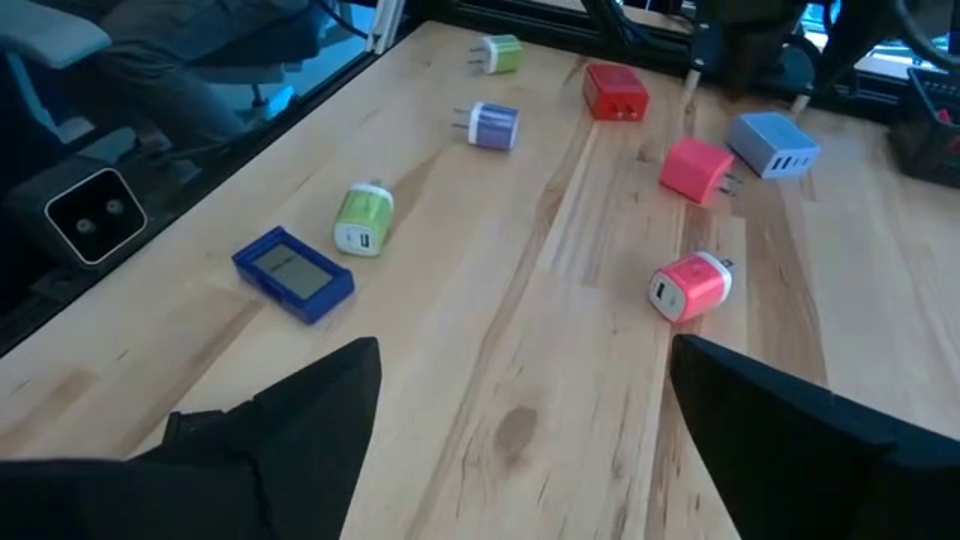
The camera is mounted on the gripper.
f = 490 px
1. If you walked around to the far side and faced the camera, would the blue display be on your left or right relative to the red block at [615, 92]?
right
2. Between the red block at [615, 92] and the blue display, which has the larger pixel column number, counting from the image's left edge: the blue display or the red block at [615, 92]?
the red block
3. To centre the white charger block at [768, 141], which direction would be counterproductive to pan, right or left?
left
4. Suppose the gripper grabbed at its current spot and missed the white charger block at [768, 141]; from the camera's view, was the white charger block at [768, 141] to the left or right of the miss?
right
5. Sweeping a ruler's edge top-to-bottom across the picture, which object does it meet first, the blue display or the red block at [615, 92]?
the red block
